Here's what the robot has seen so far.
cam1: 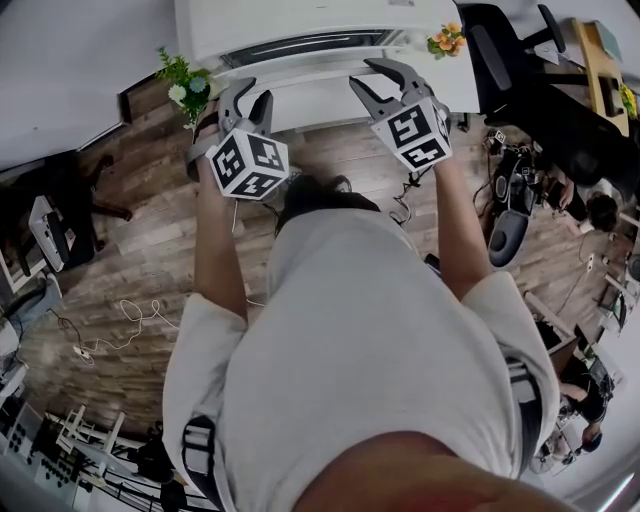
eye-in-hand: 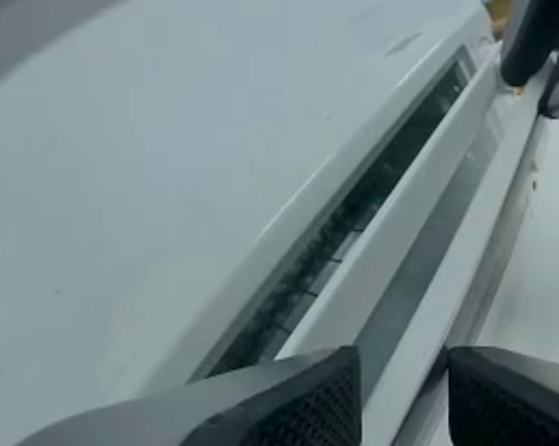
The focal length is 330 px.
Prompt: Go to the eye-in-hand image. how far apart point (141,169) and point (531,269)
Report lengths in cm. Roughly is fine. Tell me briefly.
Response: Measured point to point, point (141,169) and point (531,269) are 59 centimeters apart.

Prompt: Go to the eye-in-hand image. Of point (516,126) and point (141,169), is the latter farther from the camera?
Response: Yes.

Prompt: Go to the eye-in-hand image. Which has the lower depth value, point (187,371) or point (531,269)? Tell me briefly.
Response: Of point (187,371) and point (531,269), the lower depth value goes to point (187,371).

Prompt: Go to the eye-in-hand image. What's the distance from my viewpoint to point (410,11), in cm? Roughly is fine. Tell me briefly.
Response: The range from the camera to point (410,11) is 85 centimeters.

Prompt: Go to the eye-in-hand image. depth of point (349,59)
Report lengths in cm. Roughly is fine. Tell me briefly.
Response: Point (349,59) appears at a camera distance of 74 centimeters.

